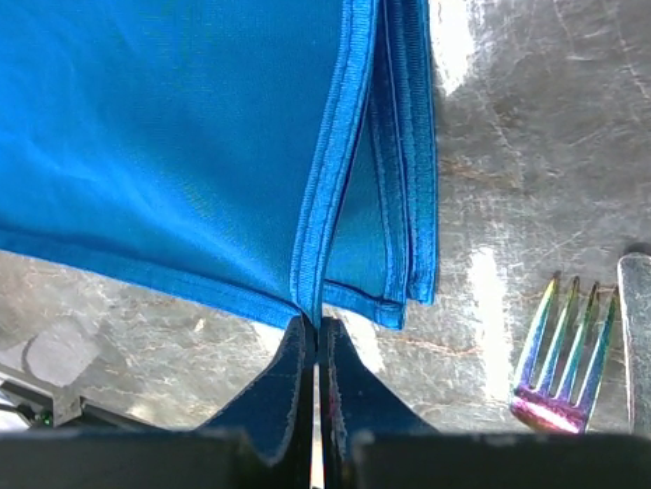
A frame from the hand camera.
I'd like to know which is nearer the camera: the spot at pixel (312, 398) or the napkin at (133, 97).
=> The spot at pixel (312, 398)
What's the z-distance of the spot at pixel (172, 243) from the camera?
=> Approx. 202 mm
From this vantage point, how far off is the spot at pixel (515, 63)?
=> Approx. 123 mm
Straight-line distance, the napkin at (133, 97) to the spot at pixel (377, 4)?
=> Approx. 91 mm
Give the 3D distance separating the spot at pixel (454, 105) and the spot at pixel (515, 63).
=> Approx. 18 mm
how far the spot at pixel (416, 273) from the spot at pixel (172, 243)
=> Approx. 90 mm
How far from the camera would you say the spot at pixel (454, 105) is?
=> Approx. 137 mm
